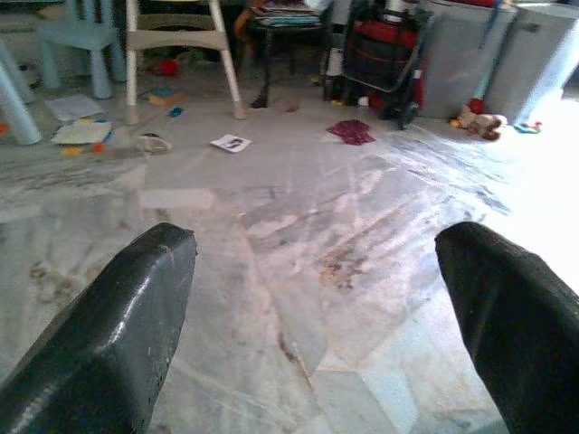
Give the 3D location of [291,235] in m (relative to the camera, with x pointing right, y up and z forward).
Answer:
(0.001, -0.070, 1.217)

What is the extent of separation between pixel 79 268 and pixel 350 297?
78.1 centimetres

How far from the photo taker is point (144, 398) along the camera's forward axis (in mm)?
70

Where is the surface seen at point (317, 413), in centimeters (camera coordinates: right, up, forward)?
(5.8, -44.0, 81.2)

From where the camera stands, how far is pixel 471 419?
0.825 metres

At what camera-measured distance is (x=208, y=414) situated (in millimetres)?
794

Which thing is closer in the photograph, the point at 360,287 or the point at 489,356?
the point at 489,356

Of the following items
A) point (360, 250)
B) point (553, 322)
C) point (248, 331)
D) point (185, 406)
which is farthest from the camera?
point (360, 250)

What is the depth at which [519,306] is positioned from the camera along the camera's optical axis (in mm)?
70

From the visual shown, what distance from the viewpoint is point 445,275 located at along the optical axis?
3.98 inches

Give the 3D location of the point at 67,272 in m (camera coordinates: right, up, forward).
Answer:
(-0.631, -0.164, 1.033)

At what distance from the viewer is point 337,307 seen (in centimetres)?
102.0

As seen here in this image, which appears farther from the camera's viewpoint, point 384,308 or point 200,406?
point 384,308

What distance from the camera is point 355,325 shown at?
98.1cm

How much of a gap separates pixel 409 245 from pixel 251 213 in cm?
54.8

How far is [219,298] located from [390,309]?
0.476 meters

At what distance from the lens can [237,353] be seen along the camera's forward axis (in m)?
0.898

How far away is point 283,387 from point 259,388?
2.21 inches

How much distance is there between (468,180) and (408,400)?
1040 millimetres

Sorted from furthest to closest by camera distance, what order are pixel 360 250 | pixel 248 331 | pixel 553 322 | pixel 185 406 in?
pixel 360 250, pixel 248 331, pixel 185 406, pixel 553 322

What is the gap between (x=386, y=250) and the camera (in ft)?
3.967

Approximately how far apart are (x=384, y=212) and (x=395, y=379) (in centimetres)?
63.2

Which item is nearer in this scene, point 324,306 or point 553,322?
point 553,322
